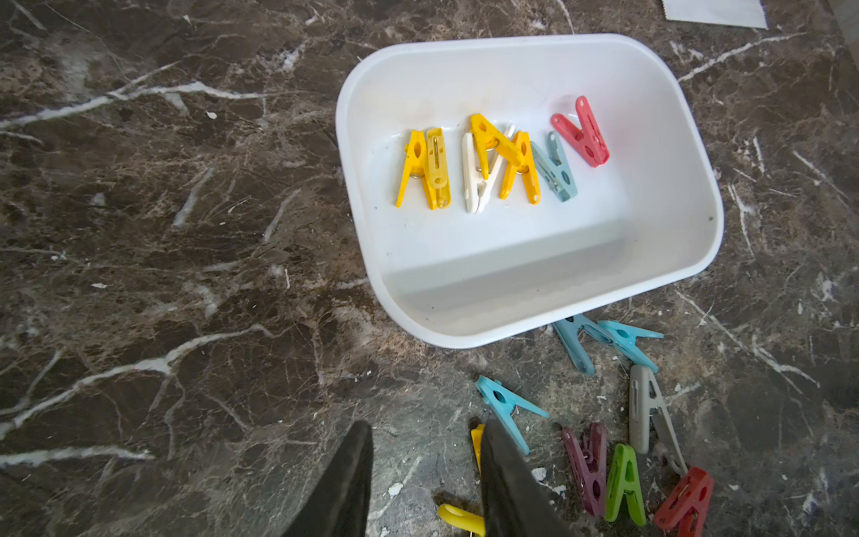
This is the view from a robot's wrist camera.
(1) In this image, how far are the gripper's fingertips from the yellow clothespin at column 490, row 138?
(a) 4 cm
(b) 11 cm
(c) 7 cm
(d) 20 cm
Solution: (d) 20 cm
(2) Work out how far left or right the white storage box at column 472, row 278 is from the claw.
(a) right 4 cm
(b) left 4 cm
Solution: (a) right 4 cm
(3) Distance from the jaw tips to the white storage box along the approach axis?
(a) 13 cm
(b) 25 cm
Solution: (a) 13 cm
